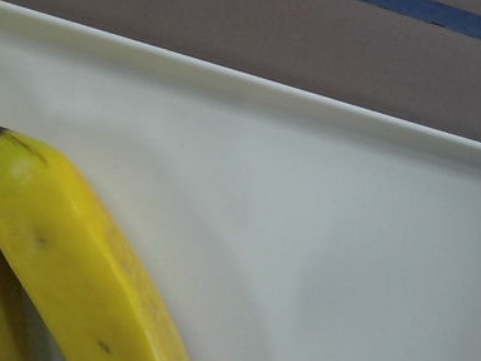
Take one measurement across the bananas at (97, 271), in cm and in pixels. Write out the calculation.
Physical size: about 3.6 cm
Edges: (34, 305), (134, 252)
Size in pixels = sqrt((134 - 34)^2 + (305 - 252)^2) = 113 px
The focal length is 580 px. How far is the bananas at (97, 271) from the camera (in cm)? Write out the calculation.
Depth = focal length * physical size / size in pixels = 580 * 3.6 / 113 = 18.5 cm
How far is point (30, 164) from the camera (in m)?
0.18
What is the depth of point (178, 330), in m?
0.22
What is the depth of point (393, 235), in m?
0.23
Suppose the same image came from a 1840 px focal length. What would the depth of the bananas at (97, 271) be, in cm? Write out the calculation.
Depth = focal length * physical size / size in pixels = 1840 * 3.6 / 113 = 58.6 cm
